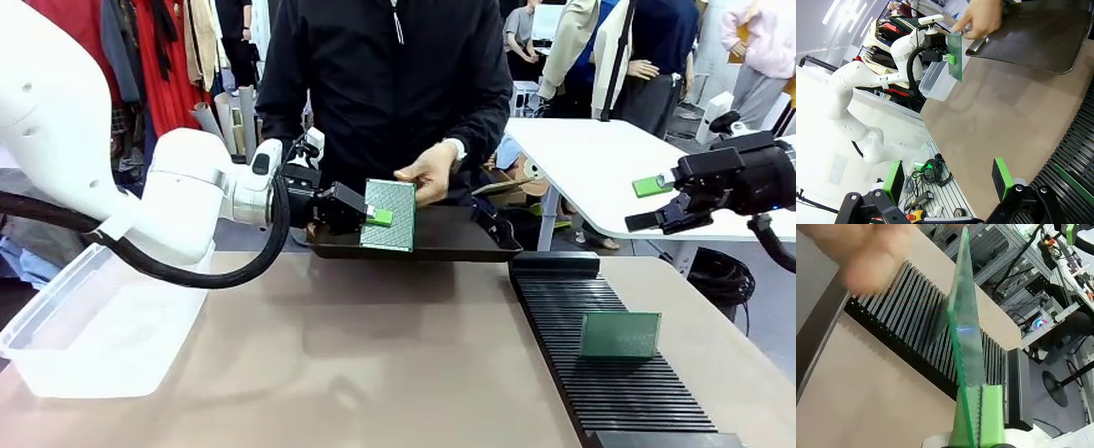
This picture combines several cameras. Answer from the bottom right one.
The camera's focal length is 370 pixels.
Camera distance of the spot at pixel 846,375, in meters? Reply in plain English.
It's about 0.404 metres away.
Camera distance of the spot at pixel 903,376, in meters? Reply in plain English.
It's about 0.475 metres away.
Camera distance of the spot at pixel 948,265, in meters? Reply in plain English.
It's about 0.760 metres away.
Camera distance of the spot at pixel 997,437, in meters? Reply in plain English.
It's about 0.123 metres away.
Camera distance of the spot at pixel 1084,443, in meters? Reply in plain English.
It's about 0.760 metres away.
